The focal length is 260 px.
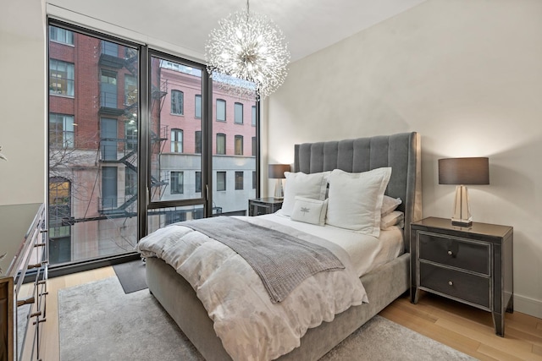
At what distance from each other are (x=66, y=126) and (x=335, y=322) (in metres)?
3.52

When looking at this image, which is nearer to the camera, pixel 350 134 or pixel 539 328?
pixel 539 328

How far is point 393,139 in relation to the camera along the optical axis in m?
2.83

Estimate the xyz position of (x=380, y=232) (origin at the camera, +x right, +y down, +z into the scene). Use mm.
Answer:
(1035, 487, 2445)

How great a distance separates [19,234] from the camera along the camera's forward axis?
3.81 ft

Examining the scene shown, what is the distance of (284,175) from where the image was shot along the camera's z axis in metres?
3.96

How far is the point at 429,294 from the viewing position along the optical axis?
99.2 inches

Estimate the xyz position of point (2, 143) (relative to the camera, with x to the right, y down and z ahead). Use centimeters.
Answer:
(-267, -37, 258)

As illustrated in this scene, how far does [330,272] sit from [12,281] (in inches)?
58.7

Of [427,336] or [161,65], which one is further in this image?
[161,65]

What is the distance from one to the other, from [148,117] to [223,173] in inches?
56.2

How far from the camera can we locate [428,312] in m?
2.21

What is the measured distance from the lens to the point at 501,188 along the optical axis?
230cm

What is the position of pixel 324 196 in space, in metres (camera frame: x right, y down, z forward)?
(0.63, 0.19, 3.04)

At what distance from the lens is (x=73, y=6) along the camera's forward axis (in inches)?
112

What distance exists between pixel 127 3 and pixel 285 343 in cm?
352

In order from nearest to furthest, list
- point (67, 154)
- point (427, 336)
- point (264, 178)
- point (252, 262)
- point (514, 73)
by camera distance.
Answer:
1. point (252, 262)
2. point (427, 336)
3. point (514, 73)
4. point (67, 154)
5. point (264, 178)

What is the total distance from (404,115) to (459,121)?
0.54 m

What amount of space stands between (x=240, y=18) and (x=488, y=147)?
2677 millimetres

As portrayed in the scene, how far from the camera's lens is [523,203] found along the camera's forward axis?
7.21 ft

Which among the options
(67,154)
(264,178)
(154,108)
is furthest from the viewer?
(264,178)

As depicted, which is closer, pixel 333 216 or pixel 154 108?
pixel 333 216

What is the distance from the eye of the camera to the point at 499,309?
190cm
